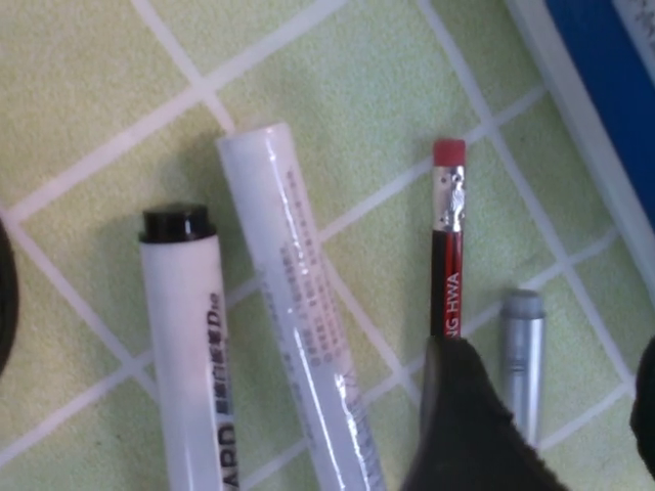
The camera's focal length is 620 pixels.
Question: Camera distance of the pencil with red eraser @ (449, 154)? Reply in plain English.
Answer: That's 0.131 m.

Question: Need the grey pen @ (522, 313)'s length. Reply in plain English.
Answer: 0.038 m end to end.

